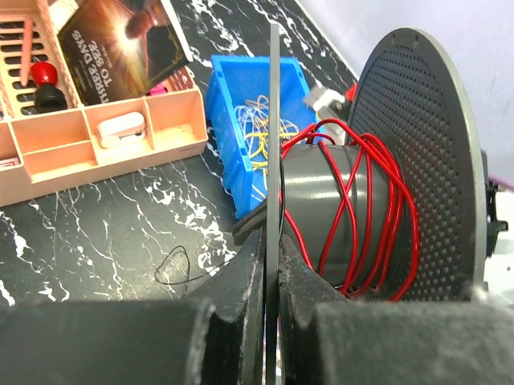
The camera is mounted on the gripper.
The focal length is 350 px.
### What camera-frame translation would place the book at (125, 48) exactly where the peach organizer at (51, 140) is (left/right, up/down, forward/back)? In millimetres, please.
left 98 millimeters; down 124 millimeters; back 3 millimeters

### In this photo, with respect to the peach organizer at (51, 140), does the blue bin at (238, 80) appear left or right?
right

### On screen, must the white stapler move down or up to reach the book?
up

### Down or up in the picture: which way must the peach organizer at (51, 140) go to end up at the blue bin at (238, 80)?
up

### From what you can see, is the white stapler narrow enough to fit between fingers opened to 91 millimeters? True or false?
true

### If the blue bin at (238, 80) stays put, which way does the white stapler go to reach it, right or left?
right

